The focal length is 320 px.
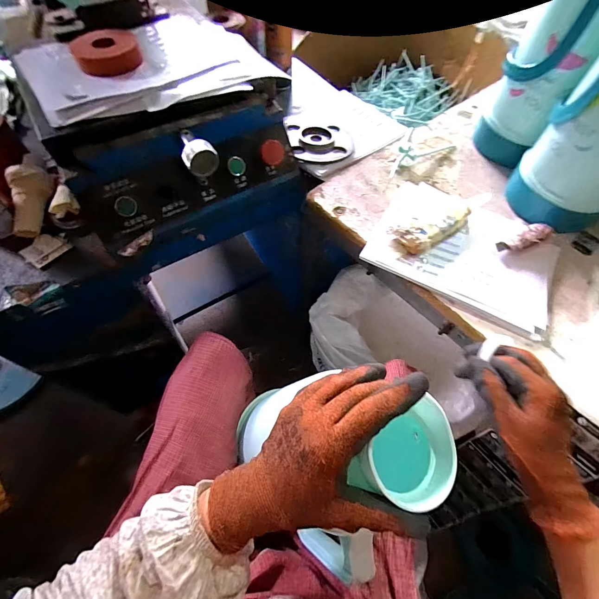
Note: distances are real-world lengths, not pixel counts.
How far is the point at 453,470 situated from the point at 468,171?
1.944 ft

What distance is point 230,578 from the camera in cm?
23.4

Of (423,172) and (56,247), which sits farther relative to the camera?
(423,172)

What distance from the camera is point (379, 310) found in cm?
72.9

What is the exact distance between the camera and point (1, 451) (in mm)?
1031

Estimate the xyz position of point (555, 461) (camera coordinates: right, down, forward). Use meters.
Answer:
(0.211, 0.134, 0.265)

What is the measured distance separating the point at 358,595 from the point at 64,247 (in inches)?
25.06

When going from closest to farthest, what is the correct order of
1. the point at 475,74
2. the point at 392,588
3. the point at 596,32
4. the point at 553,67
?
1. the point at 392,588
2. the point at 596,32
3. the point at 553,67
4. the point at 475,74

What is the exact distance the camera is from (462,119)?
72.9cm

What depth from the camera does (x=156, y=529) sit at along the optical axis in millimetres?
219

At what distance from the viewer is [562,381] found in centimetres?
40.4

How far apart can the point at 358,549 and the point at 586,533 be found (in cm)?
18.1

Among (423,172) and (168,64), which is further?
(423,172)

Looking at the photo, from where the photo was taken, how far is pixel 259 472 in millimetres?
227

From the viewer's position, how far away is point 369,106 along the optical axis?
730mm

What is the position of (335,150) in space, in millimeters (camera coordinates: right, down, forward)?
(71, -292, 631)

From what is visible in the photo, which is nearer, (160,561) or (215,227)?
(160,561)

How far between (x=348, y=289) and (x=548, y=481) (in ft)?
1.408

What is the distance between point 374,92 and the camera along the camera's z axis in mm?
1089

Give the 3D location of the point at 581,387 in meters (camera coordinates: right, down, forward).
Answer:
(0.348, 0.109, 0.397)

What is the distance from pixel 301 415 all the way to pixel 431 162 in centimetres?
59.6

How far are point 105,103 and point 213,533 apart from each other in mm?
540

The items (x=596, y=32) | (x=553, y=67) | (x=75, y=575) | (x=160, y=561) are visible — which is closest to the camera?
(x=160, y=561)
